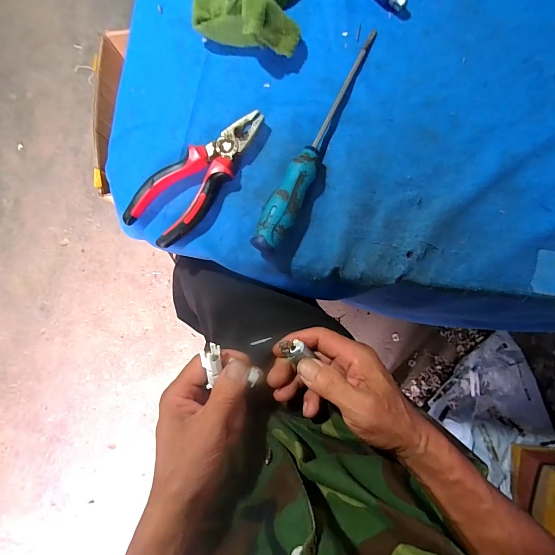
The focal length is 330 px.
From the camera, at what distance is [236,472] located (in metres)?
0.349

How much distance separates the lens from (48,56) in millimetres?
1026

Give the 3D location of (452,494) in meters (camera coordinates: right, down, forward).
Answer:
(0.144, 0.179, 0.273)

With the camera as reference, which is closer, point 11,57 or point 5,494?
point 5,494

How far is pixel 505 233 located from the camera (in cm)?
31.5

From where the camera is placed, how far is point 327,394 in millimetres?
279

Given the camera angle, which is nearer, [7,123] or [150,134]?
[150,134]

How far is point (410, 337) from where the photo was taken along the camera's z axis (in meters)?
0.916

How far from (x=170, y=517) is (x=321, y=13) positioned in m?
0.485

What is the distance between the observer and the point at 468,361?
0.886 m

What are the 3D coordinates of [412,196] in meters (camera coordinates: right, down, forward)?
(0.133, -0.080, 0.325)

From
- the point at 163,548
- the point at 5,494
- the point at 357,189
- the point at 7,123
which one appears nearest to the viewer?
the point at 163,548

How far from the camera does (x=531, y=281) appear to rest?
310 millimetres

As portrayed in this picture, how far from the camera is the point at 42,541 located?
927 millimetres

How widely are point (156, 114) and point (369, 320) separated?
771mm

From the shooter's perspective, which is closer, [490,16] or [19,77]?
[490,16]

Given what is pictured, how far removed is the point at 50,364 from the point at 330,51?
107.5cm

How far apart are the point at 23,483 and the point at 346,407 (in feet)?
3.684

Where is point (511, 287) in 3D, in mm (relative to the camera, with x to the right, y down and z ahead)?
(220, 9, 312)

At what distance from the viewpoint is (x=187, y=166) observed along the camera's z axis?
0.318 meters

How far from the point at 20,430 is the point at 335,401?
109.1cm

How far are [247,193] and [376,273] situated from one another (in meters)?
0.149

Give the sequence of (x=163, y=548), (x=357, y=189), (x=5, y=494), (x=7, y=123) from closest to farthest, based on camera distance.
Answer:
(x=163, y=548), (x=357, y=189), (x=5, y=494), (x=7, y=123)
